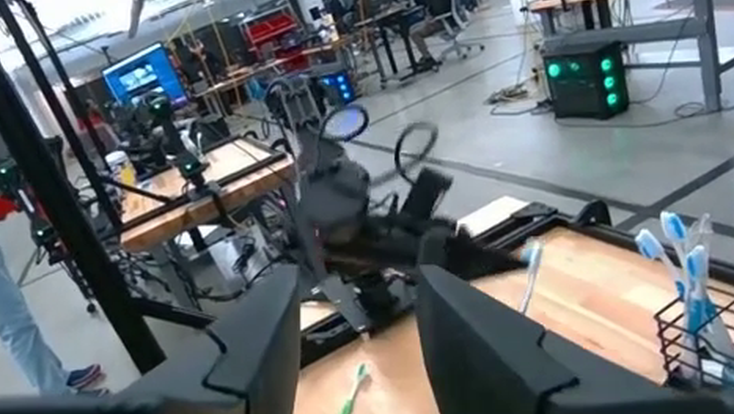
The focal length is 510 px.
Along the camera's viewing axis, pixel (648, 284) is 76 centimetres out.
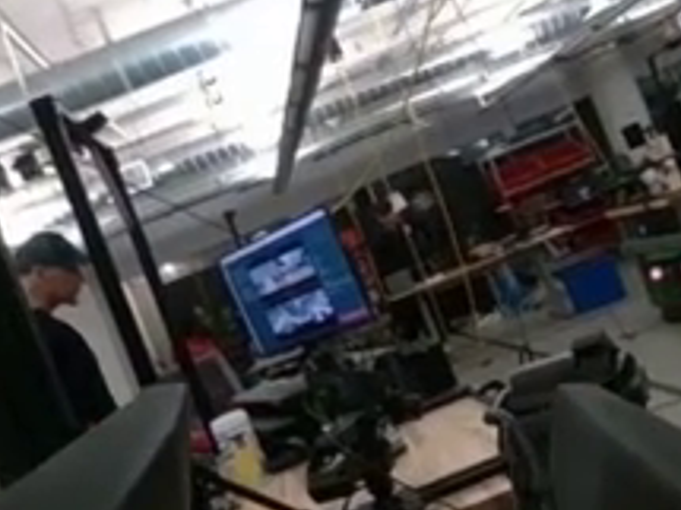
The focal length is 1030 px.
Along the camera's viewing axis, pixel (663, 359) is 564 centimetres out.
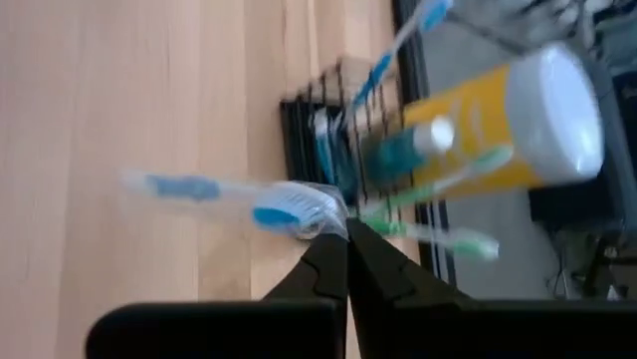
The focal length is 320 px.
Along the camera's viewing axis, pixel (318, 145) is 34 centimetres out.
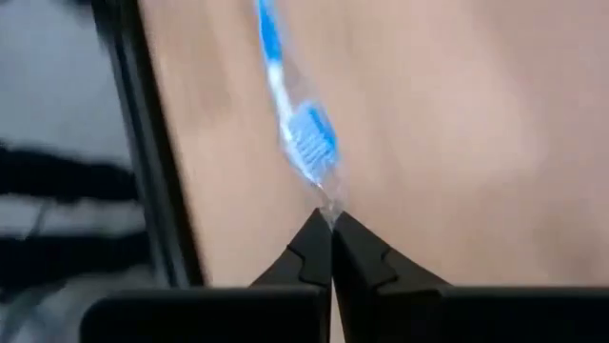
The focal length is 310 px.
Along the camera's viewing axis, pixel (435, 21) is 15 centimetres out.
